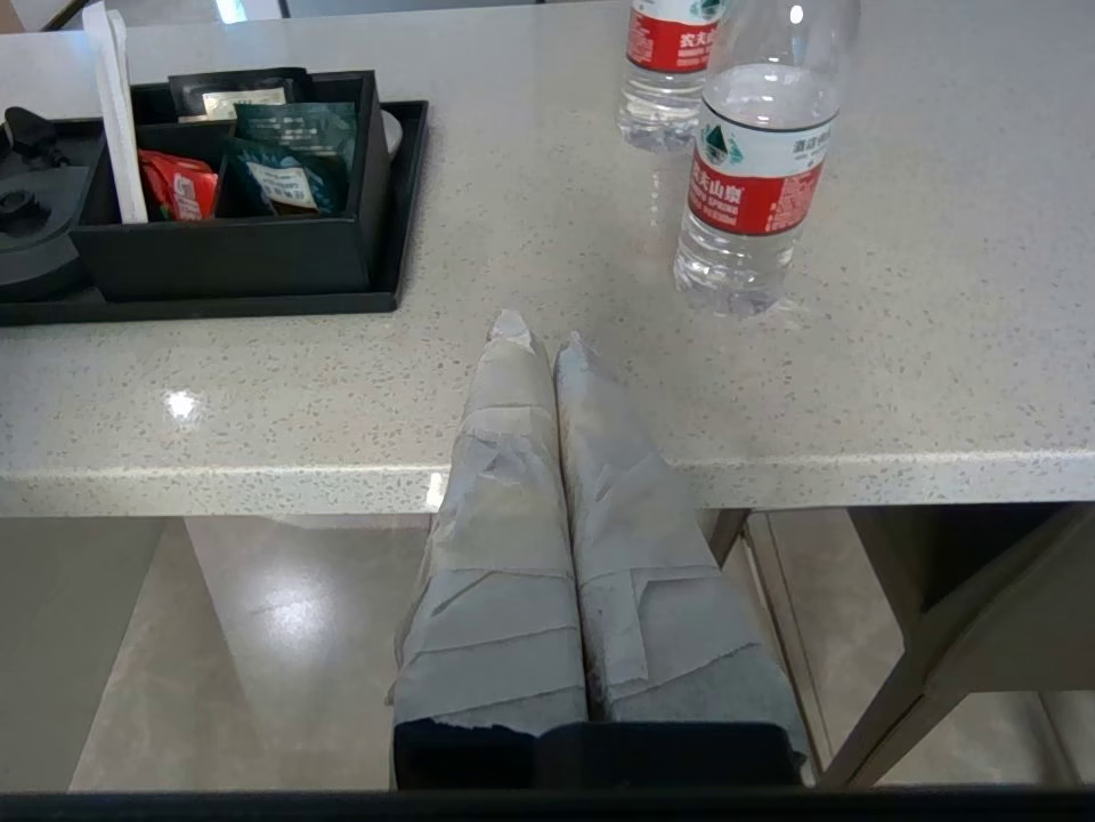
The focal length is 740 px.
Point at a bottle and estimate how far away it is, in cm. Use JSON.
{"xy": [780, 64], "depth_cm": 31.3}
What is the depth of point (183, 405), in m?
0.398
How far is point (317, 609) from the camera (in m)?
1.322
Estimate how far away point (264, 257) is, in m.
0.414
